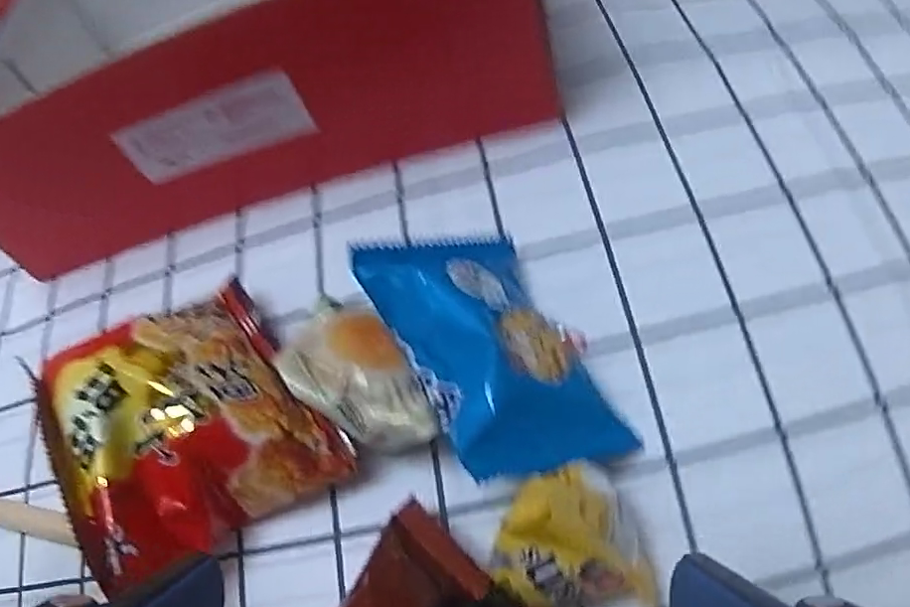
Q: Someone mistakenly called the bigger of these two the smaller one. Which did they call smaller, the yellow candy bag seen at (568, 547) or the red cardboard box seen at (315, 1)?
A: The red cardboard box
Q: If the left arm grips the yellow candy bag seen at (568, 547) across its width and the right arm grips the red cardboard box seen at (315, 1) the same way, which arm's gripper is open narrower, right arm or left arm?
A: Left arm
